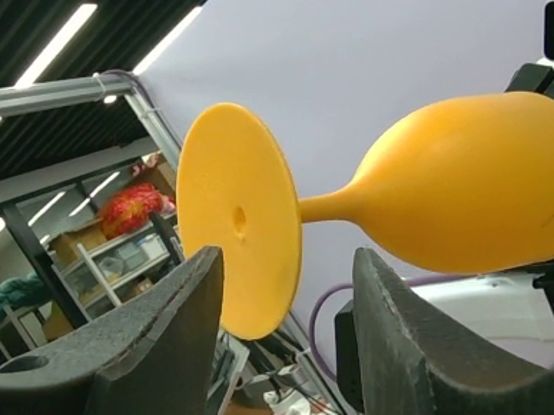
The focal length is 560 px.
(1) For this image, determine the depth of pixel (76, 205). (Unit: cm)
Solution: About 449.1 centimeters.
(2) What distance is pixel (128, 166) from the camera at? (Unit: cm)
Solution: About 471.1 centimeters.
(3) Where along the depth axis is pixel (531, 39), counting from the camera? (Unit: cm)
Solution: About 72.0 centimeters.
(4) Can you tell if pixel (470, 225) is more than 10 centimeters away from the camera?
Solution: Yes.
